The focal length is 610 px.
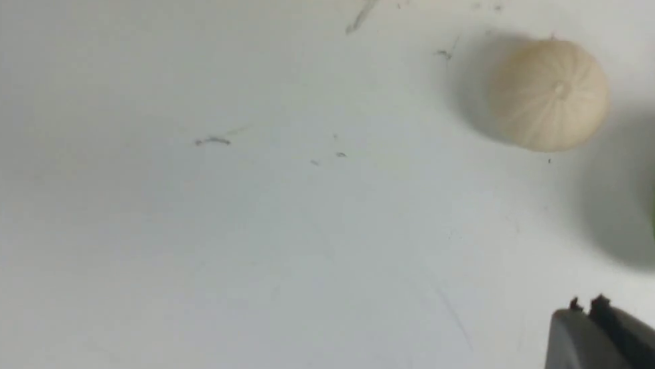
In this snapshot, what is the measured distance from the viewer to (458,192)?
297 millimetres

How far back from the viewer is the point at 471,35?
30.4 centimetres

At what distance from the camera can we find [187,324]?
0.976 feet

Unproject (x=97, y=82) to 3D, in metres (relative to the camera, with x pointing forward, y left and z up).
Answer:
(0.309, 0.114, 0.051)

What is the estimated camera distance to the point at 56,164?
306 millimetres

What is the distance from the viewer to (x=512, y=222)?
11.60 inches

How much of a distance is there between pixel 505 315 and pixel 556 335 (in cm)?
20.2

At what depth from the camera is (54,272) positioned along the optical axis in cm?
30.2

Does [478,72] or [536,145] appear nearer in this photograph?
[536,145]

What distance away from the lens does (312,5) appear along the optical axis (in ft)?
1.013

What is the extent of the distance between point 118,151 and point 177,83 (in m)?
0.045

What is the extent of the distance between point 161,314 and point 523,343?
17.7cm

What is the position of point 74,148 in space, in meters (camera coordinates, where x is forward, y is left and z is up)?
(0.306, 0.125, 0.018)

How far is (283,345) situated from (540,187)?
14.7cm

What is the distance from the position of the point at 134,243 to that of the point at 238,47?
4.30 inches

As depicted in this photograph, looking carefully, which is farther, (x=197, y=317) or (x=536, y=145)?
(x=197, y=317)

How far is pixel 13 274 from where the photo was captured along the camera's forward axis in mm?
303

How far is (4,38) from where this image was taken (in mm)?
314

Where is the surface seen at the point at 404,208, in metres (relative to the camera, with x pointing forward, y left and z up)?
(0.297, -0.038, -0.012)
